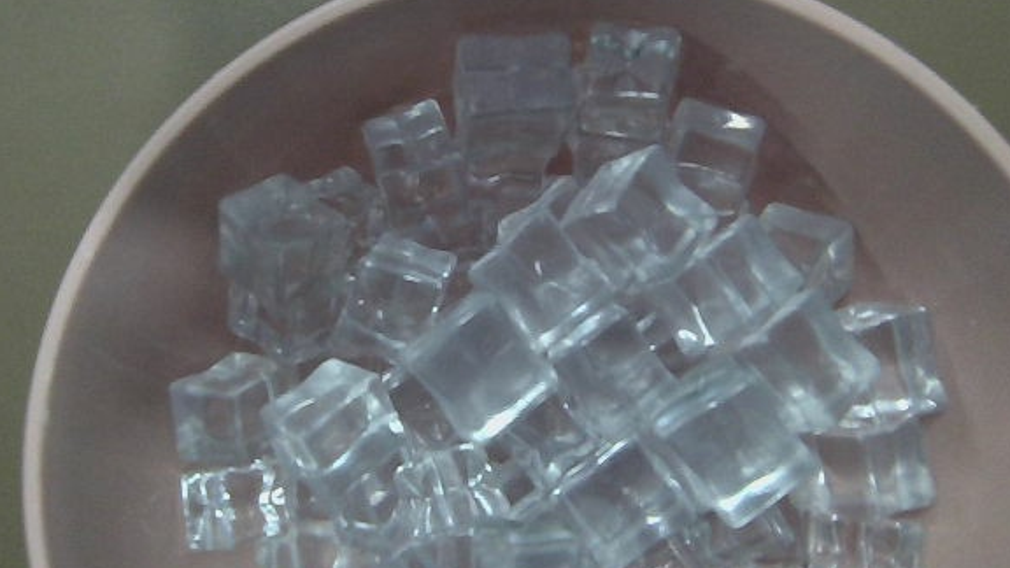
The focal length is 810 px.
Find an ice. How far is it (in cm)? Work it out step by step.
Position in the image: (216, 402)
Edges: (224, 356), (224, 465)
Size in the image = 465 − 356 = 109 px
Real size ≈ 2.5 cm
Distance from the camera = focal length × real size / size in the image = 810 × 2.5 / 109 = 18.6 cm
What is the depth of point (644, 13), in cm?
15.8
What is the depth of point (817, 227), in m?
0.19
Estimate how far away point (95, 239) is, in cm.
14.9
